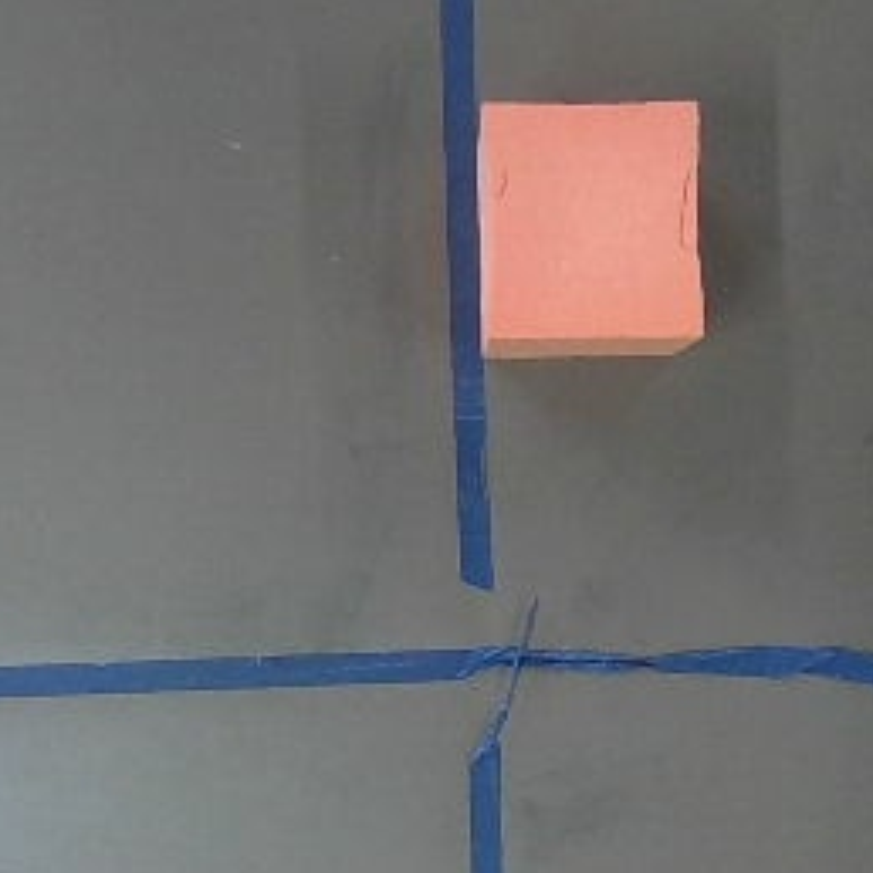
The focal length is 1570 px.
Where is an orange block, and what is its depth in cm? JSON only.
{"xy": [590, 184], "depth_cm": 42.5}
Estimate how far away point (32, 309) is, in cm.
47.9
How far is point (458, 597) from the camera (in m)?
0.491
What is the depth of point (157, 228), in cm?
47.7
